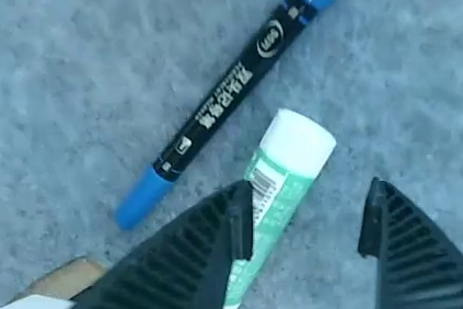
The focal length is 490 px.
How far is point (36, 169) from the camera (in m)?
0.20
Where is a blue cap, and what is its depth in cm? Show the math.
Position in the image: (151, 186)
Edges: (130, 192), (152, 209)
Apparent span = sqrt((152 - 130)^2 + (209 - 192)^2) = 28 px
Actual span: about 1.0 cm
Depth = focal length * actual span / apparent span = 490 * 1.0 / 28 = 17.5 cm
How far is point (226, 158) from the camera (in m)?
0.17
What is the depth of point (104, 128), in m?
0.19
